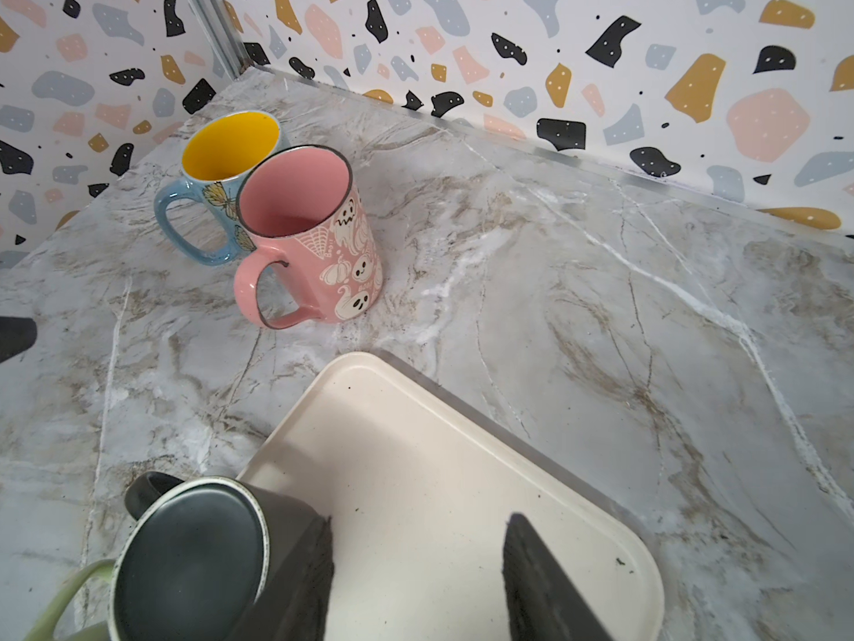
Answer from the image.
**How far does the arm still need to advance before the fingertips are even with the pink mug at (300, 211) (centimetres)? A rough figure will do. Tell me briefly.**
Approximately 27 cm.

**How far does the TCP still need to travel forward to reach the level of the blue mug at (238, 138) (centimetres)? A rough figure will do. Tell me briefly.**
Estimated 32 cm.

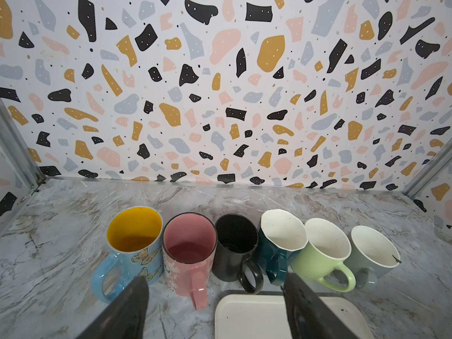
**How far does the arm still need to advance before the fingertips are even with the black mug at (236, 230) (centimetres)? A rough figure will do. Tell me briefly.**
Approximately 24 cm.

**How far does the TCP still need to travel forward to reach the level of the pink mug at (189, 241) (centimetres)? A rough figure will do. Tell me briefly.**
Estimated 21 cm.

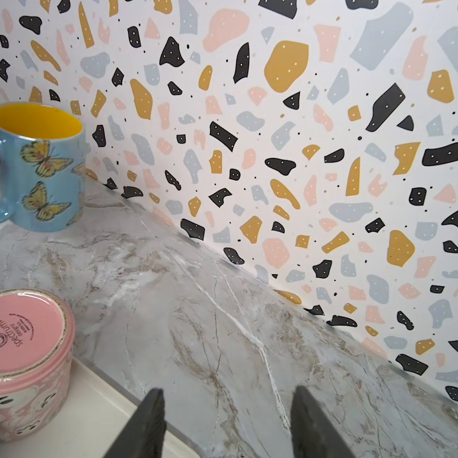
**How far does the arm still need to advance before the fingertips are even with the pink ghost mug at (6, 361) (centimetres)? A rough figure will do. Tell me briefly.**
Approximately 9 cm.

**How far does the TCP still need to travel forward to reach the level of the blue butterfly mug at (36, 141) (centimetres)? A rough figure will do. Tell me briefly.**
Estimated 22 cm.

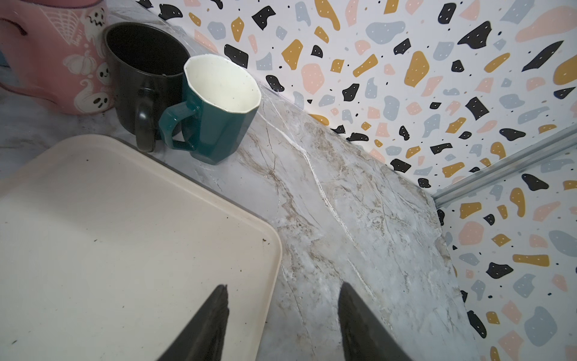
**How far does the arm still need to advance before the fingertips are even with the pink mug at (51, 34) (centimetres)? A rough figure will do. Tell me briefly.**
Approximately 15 cm.

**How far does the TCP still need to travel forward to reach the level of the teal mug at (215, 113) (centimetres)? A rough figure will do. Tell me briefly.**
Estimated 15 cm.

